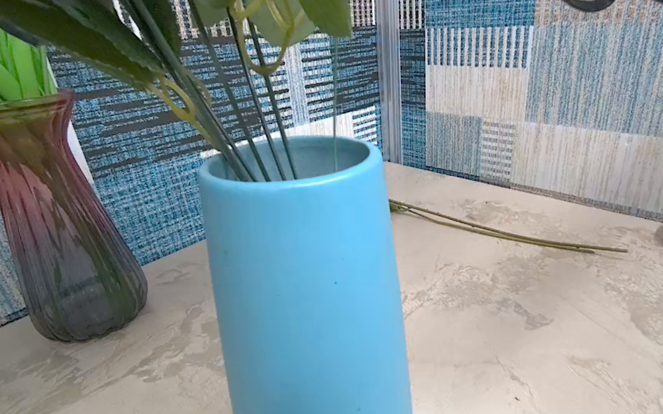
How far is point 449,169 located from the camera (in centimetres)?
85.5

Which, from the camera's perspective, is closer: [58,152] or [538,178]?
[58,152]

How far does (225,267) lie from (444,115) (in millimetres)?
750

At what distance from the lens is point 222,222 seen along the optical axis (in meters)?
0.149

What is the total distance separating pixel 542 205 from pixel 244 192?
0.609 metres

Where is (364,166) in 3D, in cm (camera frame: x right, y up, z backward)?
(1.3, 1.3, -15.0)

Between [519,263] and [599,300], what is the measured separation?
103 millimetres

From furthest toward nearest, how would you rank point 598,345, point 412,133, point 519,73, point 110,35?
point 412,133
point 519,73
point 598,345
point 110,35

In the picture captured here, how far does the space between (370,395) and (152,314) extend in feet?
1.221

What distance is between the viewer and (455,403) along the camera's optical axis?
1.005 feet

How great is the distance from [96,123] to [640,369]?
65.0cm

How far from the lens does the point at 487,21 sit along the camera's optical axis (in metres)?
0.701

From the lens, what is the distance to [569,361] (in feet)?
1.070

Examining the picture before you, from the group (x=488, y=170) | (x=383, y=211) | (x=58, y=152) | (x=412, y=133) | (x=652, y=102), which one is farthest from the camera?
(x=412, y=133)

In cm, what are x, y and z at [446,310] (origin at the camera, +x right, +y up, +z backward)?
(12.3, -10.4, -41.5)

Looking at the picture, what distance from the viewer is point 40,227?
0.414m

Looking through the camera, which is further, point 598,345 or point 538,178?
point 538,178

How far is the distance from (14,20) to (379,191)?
0.118 m

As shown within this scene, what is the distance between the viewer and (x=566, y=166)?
66.3 cm

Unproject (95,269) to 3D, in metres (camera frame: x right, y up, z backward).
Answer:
(-0.229, -0.061, -0.439)

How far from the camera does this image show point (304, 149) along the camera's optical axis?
0.199 meters

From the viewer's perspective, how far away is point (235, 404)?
182mm

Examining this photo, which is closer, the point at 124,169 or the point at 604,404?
the point at 604,404
